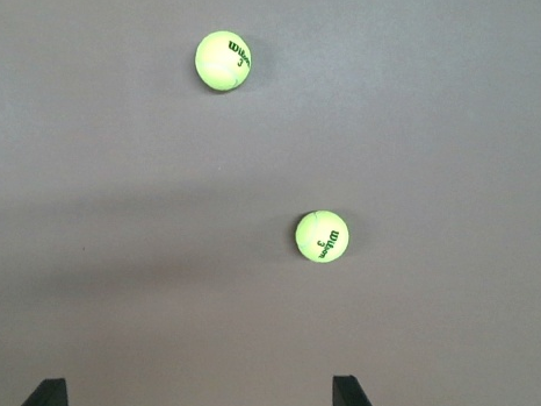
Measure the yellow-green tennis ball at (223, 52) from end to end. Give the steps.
True size ≈ 6.6 cm
Edge pixels: (223, 31), (223, 90)
Apparent size = 90 - 31 = 59 px
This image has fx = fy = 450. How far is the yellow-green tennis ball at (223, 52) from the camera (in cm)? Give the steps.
Depth = focal length · true size / apparent size = 450 · 6.6 / 59 = 50.3 cm
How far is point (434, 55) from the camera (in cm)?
57.1
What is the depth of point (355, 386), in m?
0.138
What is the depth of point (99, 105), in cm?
59.5
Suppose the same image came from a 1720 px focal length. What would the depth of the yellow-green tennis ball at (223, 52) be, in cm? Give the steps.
Depth = focal length · true size / apparent size = 1720 · 6.6 / 59 = 192.4 cm
